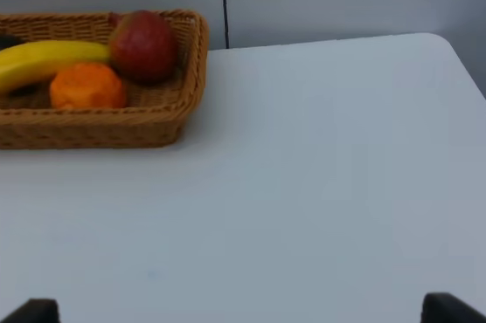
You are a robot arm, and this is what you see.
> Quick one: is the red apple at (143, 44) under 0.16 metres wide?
Yes.
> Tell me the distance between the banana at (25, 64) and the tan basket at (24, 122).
0.080 metres.
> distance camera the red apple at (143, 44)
0.567 metres.
